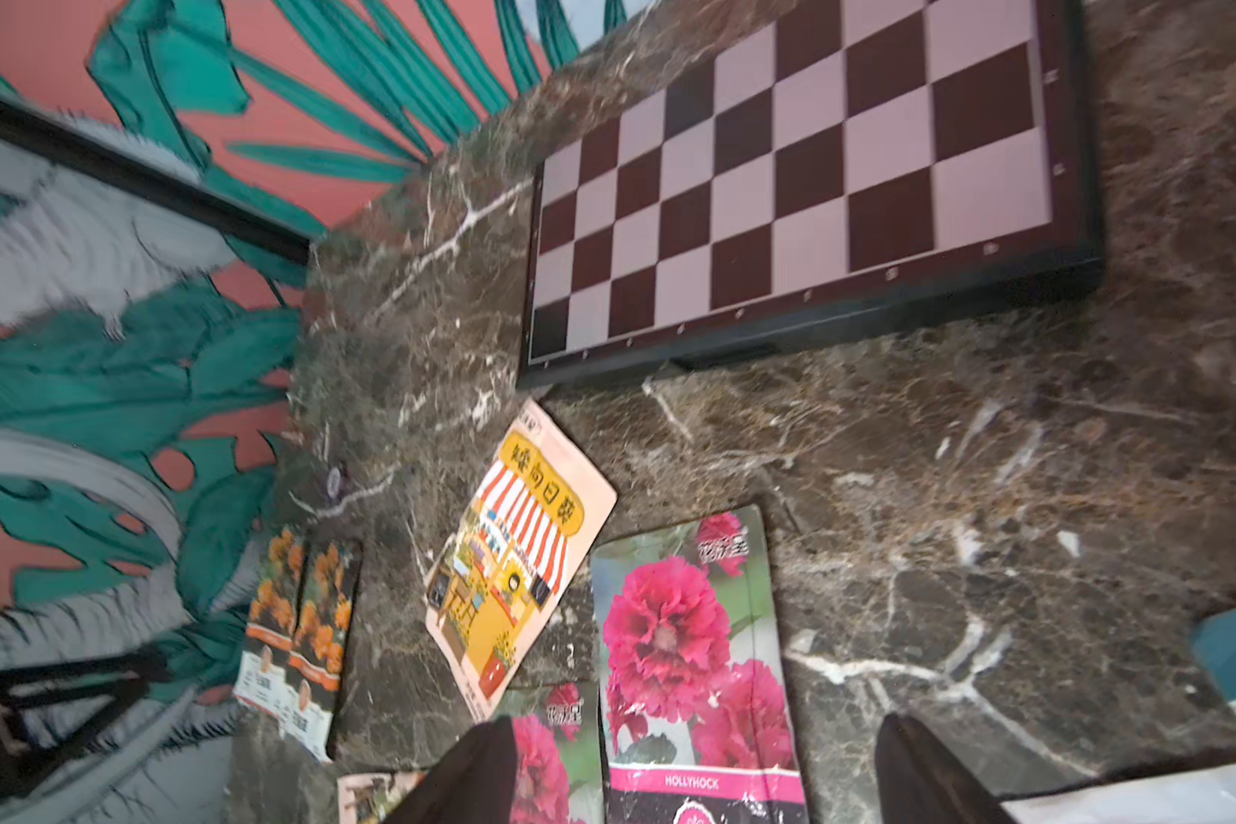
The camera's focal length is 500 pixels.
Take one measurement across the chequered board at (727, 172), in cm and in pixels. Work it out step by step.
Physical span ≈ 26.1 cm
Edges: (535, 223), (1046, 88)
Span in the image = √((1046 - 535)² + (223 - 88)²) = 529 px
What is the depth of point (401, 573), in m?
0.402
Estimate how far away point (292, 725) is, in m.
0.450
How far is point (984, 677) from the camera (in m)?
0.177
